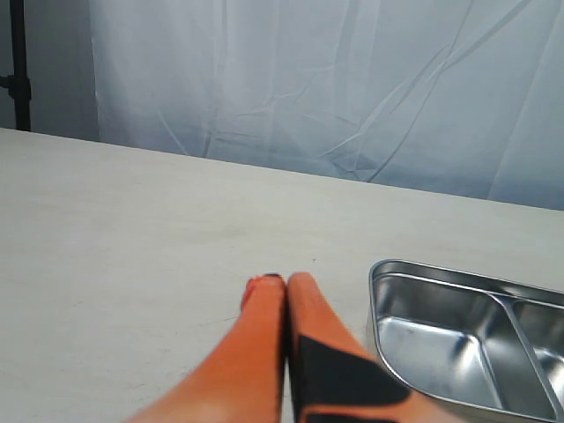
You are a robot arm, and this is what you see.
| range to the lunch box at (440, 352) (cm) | 39.4 |
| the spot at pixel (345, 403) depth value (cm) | 6.2 |
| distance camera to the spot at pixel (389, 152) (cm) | 73.5 |
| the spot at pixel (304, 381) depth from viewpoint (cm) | 7.1 |
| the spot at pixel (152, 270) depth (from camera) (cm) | 42.8 |
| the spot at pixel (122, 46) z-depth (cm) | 67.6 |
